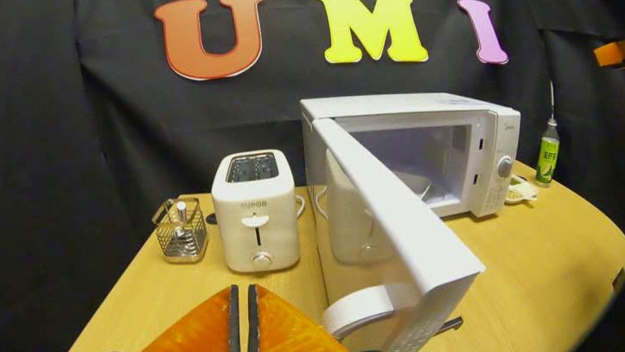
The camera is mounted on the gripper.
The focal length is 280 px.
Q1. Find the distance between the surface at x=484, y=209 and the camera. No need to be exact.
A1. 48 centimetres.

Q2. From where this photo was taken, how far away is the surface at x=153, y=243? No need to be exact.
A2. 47 centimetres.

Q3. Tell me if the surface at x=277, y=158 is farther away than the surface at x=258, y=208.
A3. Yes.

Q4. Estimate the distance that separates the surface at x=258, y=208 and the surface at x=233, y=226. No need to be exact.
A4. 5 centimetres.

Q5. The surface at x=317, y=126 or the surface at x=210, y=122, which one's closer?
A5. The surface at x=317, y=126.

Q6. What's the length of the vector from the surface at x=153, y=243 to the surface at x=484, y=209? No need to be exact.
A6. 67 centimetres.

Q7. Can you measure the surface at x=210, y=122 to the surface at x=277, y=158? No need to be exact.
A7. 31 centimetres.

